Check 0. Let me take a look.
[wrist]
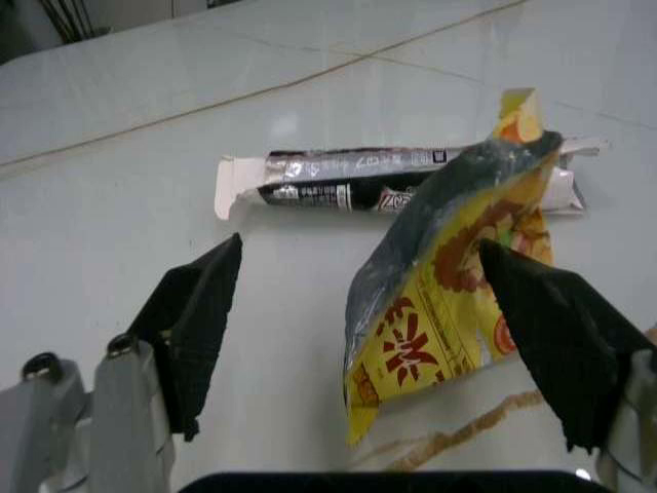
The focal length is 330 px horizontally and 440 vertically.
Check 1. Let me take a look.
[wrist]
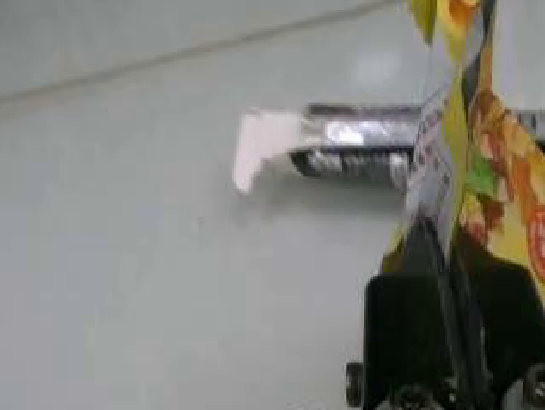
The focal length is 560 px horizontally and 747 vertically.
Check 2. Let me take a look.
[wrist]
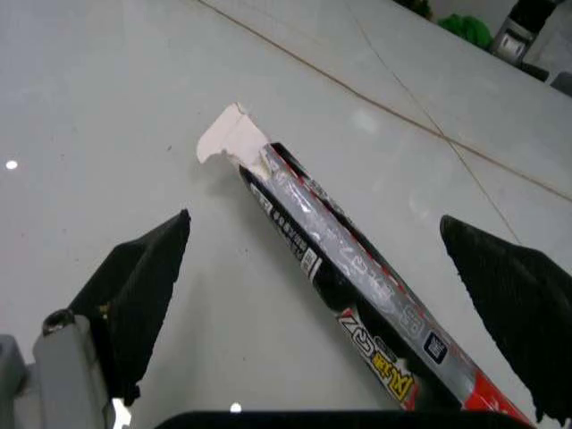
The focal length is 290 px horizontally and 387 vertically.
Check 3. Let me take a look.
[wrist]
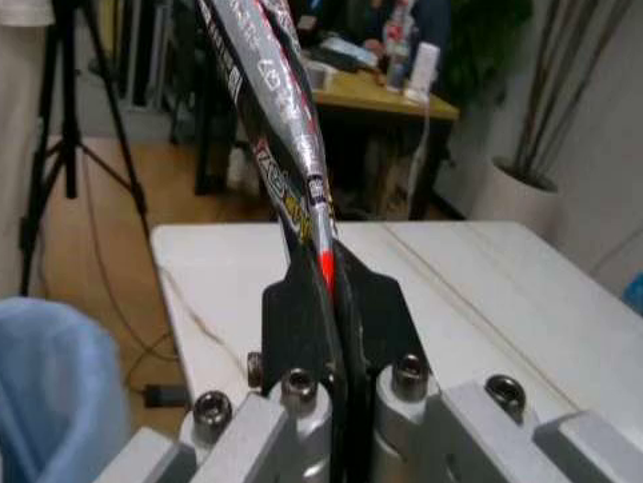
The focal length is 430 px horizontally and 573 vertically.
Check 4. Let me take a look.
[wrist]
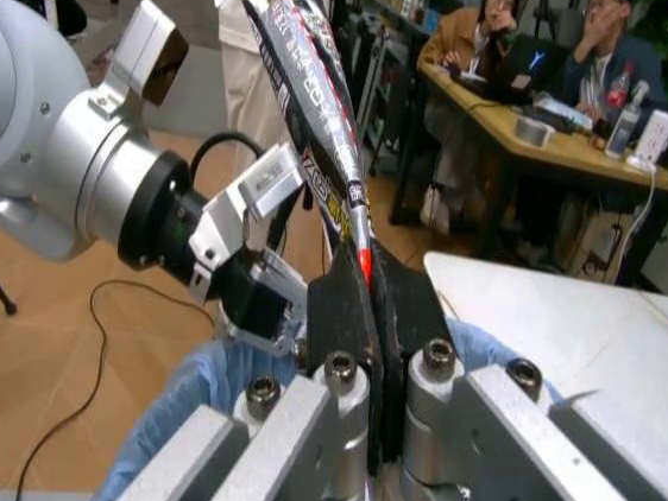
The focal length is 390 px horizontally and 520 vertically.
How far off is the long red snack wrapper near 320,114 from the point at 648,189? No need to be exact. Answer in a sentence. The real-world distance between the point at 648,189 and the long red snack wrapper near 320,114 is approximately 179 cm.
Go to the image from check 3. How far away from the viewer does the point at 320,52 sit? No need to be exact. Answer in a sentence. In camera coordinates, the point at 320,52 has a depth of 180 cm.
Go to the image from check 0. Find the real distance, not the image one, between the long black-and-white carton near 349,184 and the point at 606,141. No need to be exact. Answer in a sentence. The segment joining the long black-and-white carton near 349,184 and the point at 606,141 has a length of 16 cm.
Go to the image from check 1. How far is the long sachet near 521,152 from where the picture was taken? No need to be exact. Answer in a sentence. Seen from the camera, the long sachet near 521,152 lies at a depth of 15 cm.
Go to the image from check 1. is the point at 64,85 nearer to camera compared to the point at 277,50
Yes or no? no
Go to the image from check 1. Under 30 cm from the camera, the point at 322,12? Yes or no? no
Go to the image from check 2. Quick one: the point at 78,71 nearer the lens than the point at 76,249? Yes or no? no
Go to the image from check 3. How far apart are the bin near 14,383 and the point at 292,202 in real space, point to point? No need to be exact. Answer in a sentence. As the crow flies, the bin near 14,383 to the point at 292,202 is 23 cm.
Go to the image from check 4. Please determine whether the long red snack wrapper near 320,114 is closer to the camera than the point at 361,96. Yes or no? yes
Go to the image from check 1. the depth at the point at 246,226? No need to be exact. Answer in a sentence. In camera coordinates, the point at 246,226 has a depth of 28 cm.
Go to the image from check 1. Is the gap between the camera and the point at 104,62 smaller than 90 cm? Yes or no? yes
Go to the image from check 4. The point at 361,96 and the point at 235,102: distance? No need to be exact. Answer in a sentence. The actual distance between the point at 361,96 and the point at 235,102 is close to 220 cm.
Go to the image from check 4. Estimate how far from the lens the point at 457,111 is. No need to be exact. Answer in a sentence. The photo places the point at 457,111 at a depth of 171 cm.
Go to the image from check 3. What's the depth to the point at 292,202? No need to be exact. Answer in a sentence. The depth of the point at 292,202 is 14 cm.
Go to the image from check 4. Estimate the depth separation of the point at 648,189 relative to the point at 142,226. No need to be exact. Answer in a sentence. Along the optical axis, the point at 648,189 is offset behind the point at 142,226 by 123 cm.
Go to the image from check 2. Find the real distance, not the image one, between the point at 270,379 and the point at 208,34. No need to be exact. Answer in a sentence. A string stretched from the point at 270,379 to the point at 208,34 would measure 24 cm.
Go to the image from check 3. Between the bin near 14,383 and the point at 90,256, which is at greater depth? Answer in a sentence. Of the bin near 14,383 and the point at 90,256, the one sitting further away is the point at 90,256.
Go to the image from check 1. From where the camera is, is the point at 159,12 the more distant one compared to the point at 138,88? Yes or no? yes
